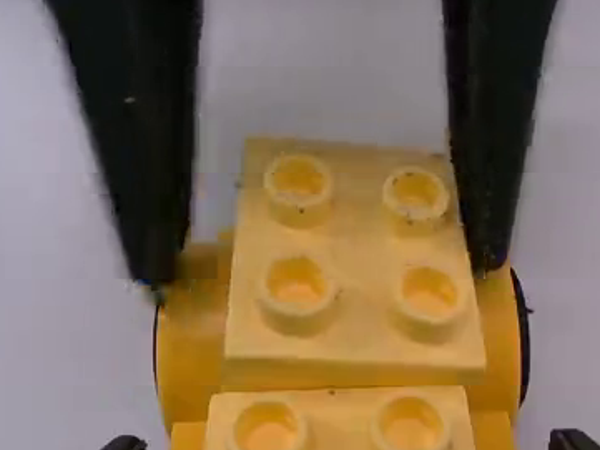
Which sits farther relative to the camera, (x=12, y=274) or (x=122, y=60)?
(x=12, y=274)

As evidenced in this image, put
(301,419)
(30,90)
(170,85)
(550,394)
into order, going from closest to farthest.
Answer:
(301,419) → (170,85) → (550,394) → (30,90)

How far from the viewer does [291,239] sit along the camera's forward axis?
3.44 inches

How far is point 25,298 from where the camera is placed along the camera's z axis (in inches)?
5.74

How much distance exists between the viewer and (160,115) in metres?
0.09

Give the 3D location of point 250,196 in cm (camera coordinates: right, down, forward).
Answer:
(-0.7, -0.4, 9.2)

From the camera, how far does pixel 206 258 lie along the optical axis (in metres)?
0.10

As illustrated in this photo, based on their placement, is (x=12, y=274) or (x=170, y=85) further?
(x=12, y=274)

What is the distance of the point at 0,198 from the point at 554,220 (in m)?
0.14

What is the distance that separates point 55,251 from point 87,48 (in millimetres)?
83

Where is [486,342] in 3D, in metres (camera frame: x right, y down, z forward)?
(0.027, 0.017, 0.092)

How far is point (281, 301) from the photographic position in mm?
82

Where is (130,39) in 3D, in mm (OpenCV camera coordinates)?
(-21, -23, 82)

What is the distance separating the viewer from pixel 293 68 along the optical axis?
7.95 inches

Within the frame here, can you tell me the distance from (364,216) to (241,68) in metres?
0.13

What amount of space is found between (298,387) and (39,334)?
0.08 meters

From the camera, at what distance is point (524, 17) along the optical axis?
0.08 m

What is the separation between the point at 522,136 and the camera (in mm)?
84

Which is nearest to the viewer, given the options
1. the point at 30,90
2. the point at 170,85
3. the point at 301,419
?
the point at 301,419

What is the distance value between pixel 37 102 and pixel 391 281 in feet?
0.50

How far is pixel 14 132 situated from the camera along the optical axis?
19.0 centimetres

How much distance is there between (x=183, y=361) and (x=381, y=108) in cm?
11.0

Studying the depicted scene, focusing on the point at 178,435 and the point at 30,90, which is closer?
the point at 178,435
